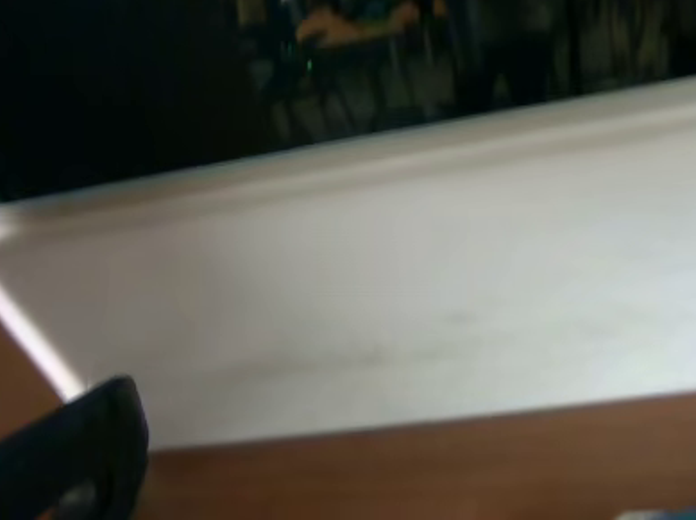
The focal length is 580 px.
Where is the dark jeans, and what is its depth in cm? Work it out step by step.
Position in the image: (516, 58)
Endpoints: (458, 81), (550, 65)
Span in pixels = √((550 - 458)² + (81 - 65)²) = 93 px
Physical span ≈ 9.1 cm
Depth = focal length × physical span / span in pixels = 580 × 9.1 / 93 = 56.8 cm
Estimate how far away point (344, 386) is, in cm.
73.8
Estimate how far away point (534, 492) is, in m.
0.65
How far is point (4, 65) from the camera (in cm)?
57.8
